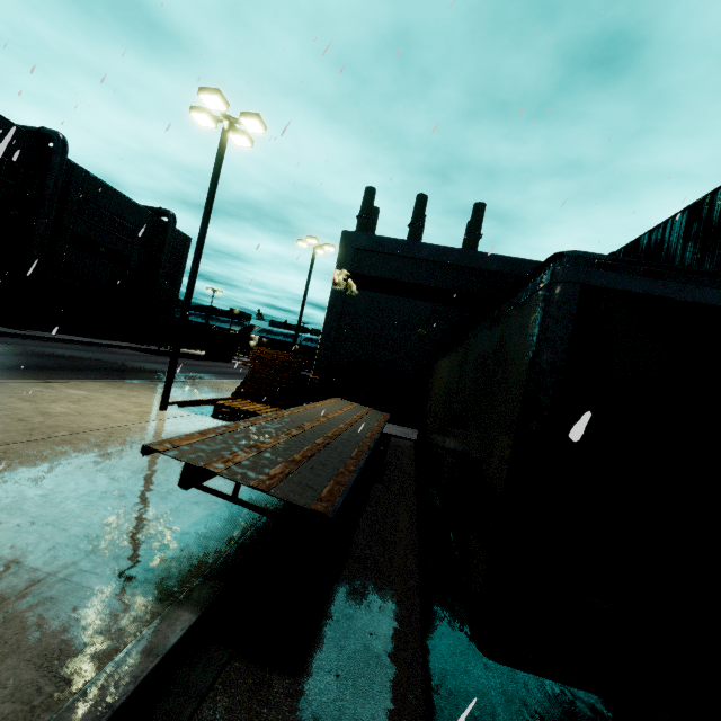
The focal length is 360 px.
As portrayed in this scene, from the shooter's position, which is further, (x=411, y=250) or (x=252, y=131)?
(x=411, y=250)

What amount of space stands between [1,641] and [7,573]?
0.96 meters

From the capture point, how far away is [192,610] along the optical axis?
357 centimetres

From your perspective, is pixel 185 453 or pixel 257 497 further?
pixel 257 497

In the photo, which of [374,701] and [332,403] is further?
[332,403]

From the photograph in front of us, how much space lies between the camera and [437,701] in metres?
3.47

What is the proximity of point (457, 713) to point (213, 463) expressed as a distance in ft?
11.0

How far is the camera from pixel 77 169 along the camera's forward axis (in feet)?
104

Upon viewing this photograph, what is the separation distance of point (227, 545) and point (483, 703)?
340cm

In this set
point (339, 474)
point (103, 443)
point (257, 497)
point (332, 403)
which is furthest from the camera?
point (332, 403)

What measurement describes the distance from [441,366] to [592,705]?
26.5 feet

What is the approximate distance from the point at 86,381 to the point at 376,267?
51.7 ft

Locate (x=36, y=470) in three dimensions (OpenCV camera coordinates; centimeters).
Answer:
(-524, 178, 583)

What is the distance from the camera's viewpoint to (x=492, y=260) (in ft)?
69.4

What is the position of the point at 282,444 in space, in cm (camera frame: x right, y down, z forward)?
(-116, 125, 536)

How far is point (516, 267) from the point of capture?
68.7 ft

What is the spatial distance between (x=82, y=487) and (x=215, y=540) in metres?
2.48

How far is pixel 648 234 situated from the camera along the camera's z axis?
372 inches

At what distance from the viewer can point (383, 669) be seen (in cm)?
371

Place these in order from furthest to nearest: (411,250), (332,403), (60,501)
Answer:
(411,250) → (332,403) → (60,501)

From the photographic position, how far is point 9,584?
11.3ft

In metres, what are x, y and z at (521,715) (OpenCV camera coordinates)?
(1.56, 3.46, 3.51)

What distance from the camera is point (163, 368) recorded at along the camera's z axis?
83.8ft
